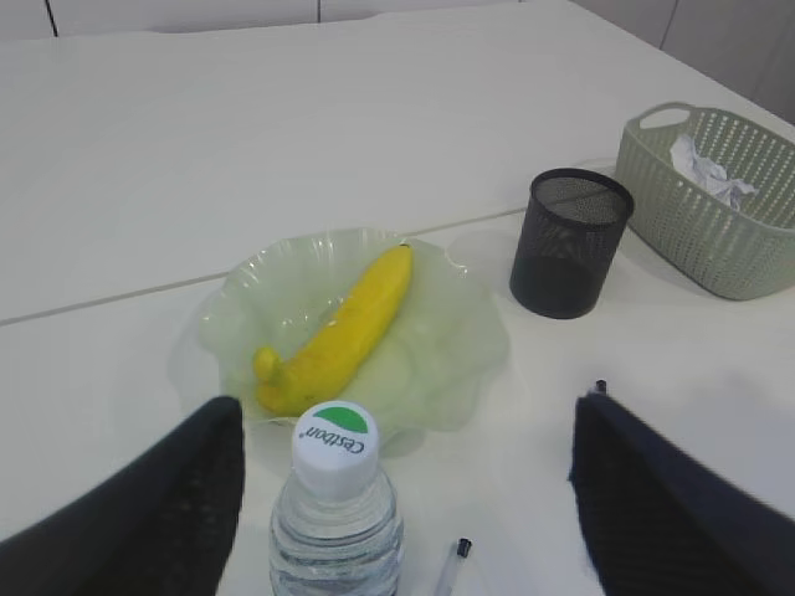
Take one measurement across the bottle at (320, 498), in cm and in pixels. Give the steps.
Real span ~ 4.7 cm
Edges: (278, 498), (395, 498)
Apparent span = 395 - 278 = 117 px
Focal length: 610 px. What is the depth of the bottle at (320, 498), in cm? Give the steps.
Depth = focal length * real span / apparent span = 610 * 4.7 / 117 = 24.5 cm
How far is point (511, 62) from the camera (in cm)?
93.4
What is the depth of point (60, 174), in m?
0.635
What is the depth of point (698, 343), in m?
0.515
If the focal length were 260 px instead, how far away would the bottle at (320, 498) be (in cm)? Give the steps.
Depth = focal length * real span / apparent span = 260 * 4.7 / 117 = 10.4 cm
